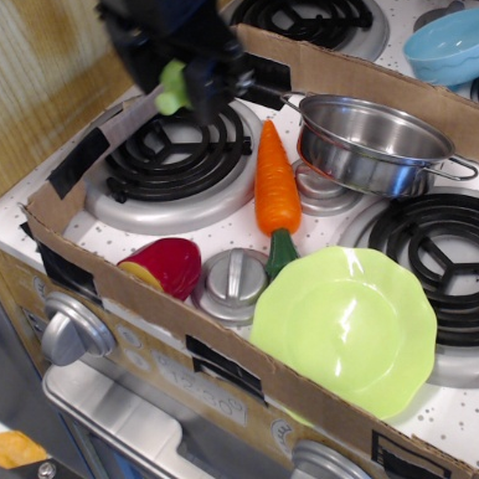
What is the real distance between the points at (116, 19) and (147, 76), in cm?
4.3
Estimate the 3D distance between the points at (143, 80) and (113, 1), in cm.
5.6
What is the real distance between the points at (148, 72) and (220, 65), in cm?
6.8
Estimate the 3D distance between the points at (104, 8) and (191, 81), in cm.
7.1
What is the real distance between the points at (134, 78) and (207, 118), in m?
0.054
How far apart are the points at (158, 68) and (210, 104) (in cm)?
5.9
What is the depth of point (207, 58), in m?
0.378
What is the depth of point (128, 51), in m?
0.409
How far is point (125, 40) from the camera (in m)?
0.402
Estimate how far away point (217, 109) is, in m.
0.420
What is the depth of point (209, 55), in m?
0.377
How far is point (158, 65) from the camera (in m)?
0.437
